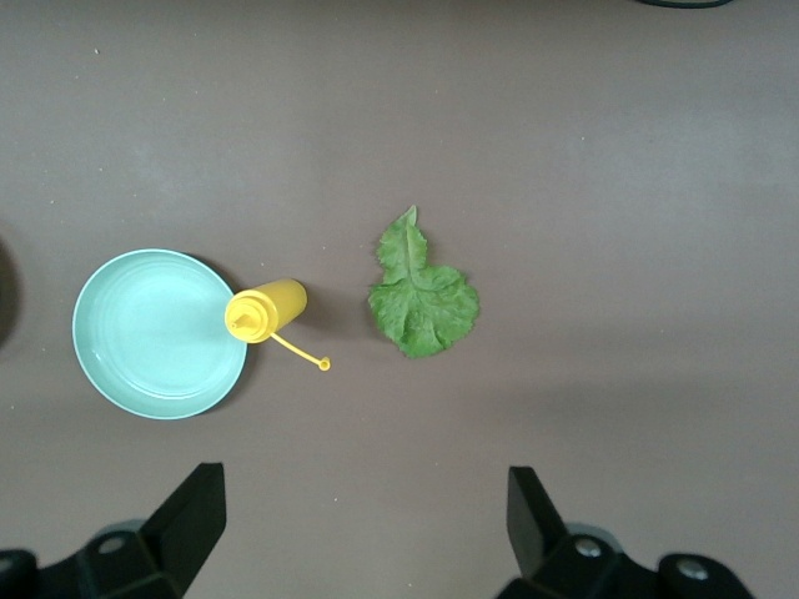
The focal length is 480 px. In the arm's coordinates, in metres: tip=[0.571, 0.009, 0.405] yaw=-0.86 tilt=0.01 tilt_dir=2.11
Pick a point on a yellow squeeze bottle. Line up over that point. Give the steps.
Yellow squeeze bottle: at (256, 312)
Where the gripper would land: (392, 314)
Gap right in the image ≈ -0.113 m
Gap up in the image ≈ 0.022 m
Image right, in the arm's axes = (cos(yaw), sin(yaw)) = (cos(-0.86), sin(-0.86)) = (0.652, -0.758)
Image up, in the arm's axes = (-sin(yaw), cos(yaw)) = (0.758, 0.652)
Move = gap right × image right + gap up × image up = -0.113 × (0.652, -0.758) + 0.022 × (0.758, 0.652) = (-0.057, 0.100) m
New position = tip + move = (0.571, 0.009) + (-0.057, 0.100) = (0.514, 0.109) m
Distance to move = √((-0.057)² + 0.100²) = 0.115 m
Lined up already (within 0.02 m)? 0.115 ≥ 0.02, so no
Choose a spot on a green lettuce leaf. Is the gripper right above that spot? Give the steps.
Green lettuce leaf: at (426, 306)
Where the gripper would land: (392, 314)
Gap right in the image ≈ 0.039 m
Gap up in the image ≈ 0.009 m
Image right, in the arm's axes = (cos(yaw), sin(yaw)) = (cos(-0.86), sin(-0.86)) = (0.652, -0.758)
Image up, in the arm's axes = (-sin(yaw), cos(yaw)) = (0.758, 0.652)
Move = gap right × image right + gap up × image up = 0.039 × (0.652, -0.758) + 0.009 × (0.758, 0.652) = (0.032, -0.024) m
New position = tip + move = (0.571, 0.009) + (0.032, -0.024) = (0.603, -0.015) m
Distance to move = √(0.032² + (-0.024)²) = 0.040 m
Lined up (within 0.02 m)? 0.040 ≥ 0.02, so no
